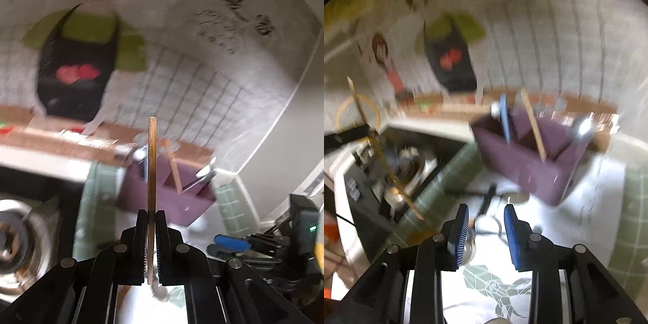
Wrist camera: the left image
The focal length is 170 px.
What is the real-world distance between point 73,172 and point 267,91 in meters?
0.526

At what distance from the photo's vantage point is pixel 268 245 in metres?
0.199

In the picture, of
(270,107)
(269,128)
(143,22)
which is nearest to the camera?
(143,22)

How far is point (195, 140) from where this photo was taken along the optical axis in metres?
0.434

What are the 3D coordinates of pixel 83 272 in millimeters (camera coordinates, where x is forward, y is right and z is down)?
(59, -35, 50)

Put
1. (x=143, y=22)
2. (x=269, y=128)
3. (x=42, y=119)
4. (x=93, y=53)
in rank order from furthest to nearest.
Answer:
(x=269, y=128) > (x=42, y=119) > (x=93, y=53) > (x=143, y=22)

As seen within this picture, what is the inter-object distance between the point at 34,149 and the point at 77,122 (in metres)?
0.145

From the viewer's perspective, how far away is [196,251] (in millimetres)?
74

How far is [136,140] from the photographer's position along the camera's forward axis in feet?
1.328

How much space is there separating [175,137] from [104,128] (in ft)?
0.558

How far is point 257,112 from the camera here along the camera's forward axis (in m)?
0.398

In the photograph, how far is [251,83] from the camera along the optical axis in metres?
0.339

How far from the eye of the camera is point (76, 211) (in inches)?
11.35

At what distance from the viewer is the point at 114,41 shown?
248 mm

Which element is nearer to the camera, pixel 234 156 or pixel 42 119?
pixel 42 119

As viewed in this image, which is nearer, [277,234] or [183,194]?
[183,194]

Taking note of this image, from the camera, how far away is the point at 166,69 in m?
0.303

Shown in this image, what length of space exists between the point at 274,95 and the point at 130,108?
0.380 metres

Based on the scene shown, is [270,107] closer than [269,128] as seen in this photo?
Yes

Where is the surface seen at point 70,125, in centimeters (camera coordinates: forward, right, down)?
(34.3, -20.8, -8.5)

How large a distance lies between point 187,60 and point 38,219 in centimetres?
41.5

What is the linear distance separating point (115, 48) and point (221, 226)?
0.486 meters

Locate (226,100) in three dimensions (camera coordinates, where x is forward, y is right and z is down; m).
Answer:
(0.366, 0.153, -0.147)
